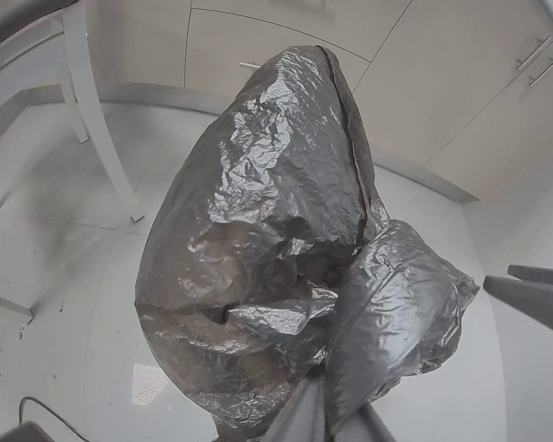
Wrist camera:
Question: Not the pixel distance, the real one: how far is the point at (451,107) from the point at (202,120)? Tell me briefly.
Answer: Just about 764 mm.

Question: Not the pixel distance, the real one: how far is the point at (499,207) from the point at (126,214)? Tell me briefly.
Answer: Just about 1300 mm.

Question: Not the pixel distance, the real one: how far is the point at (460,137) from the point at (463,389)? Tell me briefly.
Answer: Just about 832 mm.

Question: Depth of the point at (499,207) minus depth of the point at (463,389)? Tell me briefly.
Answer: About 261 mm.

Question: Check whether the distance from the camera to the point at (126,214) exceeds 800 mm. Answer yes or no.
Answer: No

Question: Give me the depth of the point at (451,107). Tell me briefly.
Answer: Its depth is about 484 mm.

Question: Give the depth of the point at (460,137) relative to the camera. Tell me briefly.
Answer: It's 548 mm away.

